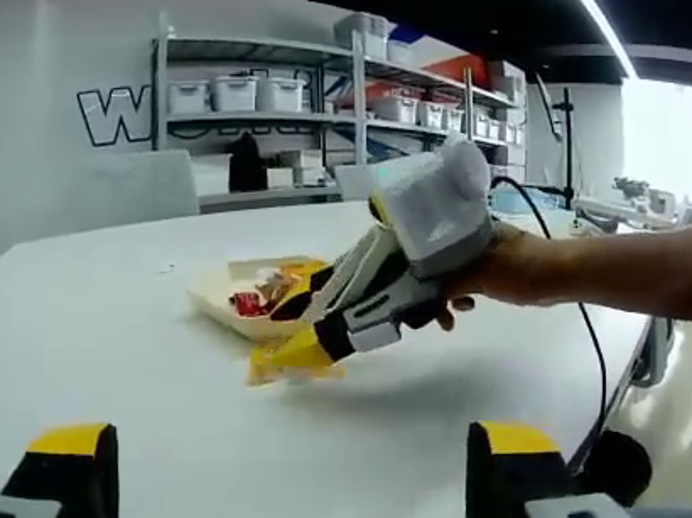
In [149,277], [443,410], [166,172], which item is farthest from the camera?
[166,172]

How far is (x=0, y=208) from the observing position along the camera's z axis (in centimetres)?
158.7

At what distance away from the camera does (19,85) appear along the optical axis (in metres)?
1.496

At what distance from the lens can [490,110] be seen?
449.3cm

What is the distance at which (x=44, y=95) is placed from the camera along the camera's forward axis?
1.690 meters

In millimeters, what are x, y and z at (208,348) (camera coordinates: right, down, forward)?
(-134, 88, 324)

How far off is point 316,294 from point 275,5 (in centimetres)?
345.2

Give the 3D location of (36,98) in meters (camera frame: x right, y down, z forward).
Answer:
(-2.160, -1.220, 1.642)

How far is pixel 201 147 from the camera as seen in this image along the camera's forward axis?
8.527 feet

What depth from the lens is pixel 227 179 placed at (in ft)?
8.143

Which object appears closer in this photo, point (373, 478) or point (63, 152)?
point (373, 478)

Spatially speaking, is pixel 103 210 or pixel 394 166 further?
pixel 103 210

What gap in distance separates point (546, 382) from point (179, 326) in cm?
38.6

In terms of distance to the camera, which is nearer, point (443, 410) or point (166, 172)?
point (443, 410)

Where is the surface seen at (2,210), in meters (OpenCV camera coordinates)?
(-2.356, -0.383, 1.599)

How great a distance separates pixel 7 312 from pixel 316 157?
8.858 ft

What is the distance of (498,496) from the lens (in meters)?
0.066

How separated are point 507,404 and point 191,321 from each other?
0.340 m

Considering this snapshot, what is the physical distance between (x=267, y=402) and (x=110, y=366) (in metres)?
0.161

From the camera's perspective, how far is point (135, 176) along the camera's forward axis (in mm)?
1145

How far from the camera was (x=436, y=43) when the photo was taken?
3948mm

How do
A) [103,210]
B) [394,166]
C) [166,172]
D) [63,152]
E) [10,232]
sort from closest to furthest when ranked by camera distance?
[394,166] → [103,210] → [166,172] → [10,232] → [63,152]

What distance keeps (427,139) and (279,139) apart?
172.5 cm
